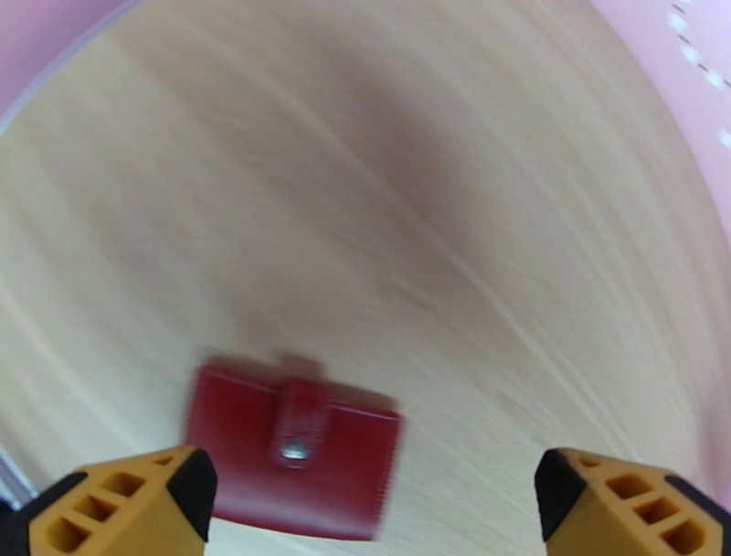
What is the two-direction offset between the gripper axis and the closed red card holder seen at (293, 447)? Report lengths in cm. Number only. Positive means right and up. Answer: (-4, -5)
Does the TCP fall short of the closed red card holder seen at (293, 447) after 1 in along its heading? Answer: yes
